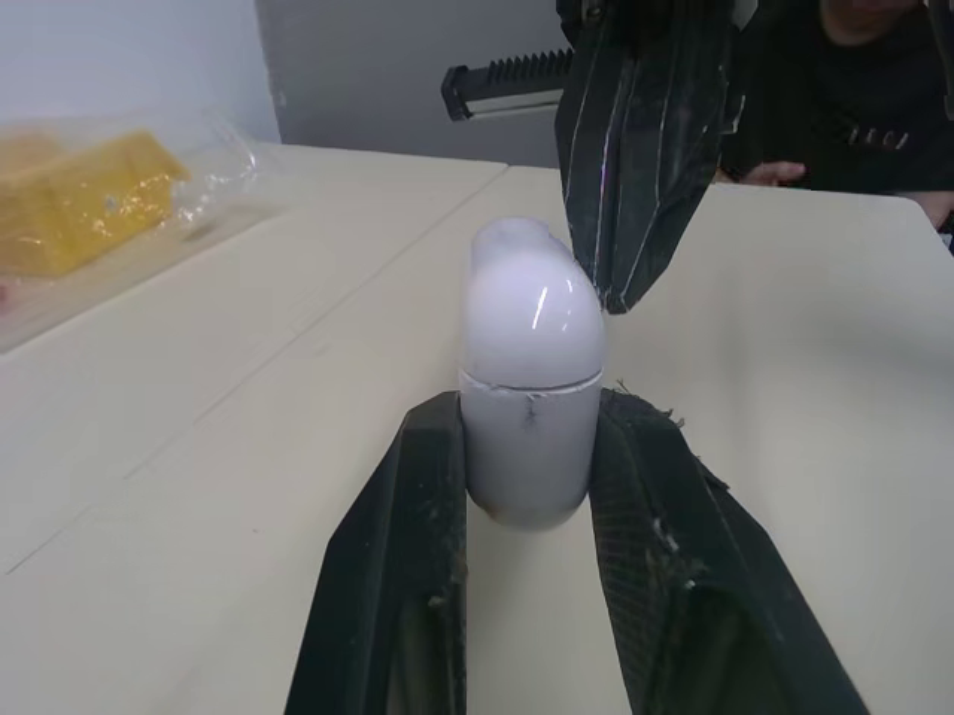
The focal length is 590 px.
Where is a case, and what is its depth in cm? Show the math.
Position in the image: (531, 388)
Edge pixels: (459, 370), (600, 379)
Span in pixels = √((600 − 459)² + (379 − 370)²) = 141 px
Actual span ≈ 1.9 cm
Distance = focal length × actual span / span in pixels = 590 × 1.9 / 141 = 8.0 cm
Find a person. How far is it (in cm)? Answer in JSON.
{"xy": [850, 90], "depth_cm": 84.8}
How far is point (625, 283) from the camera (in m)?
0.101
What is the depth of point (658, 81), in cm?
10.4
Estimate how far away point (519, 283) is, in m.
0.077
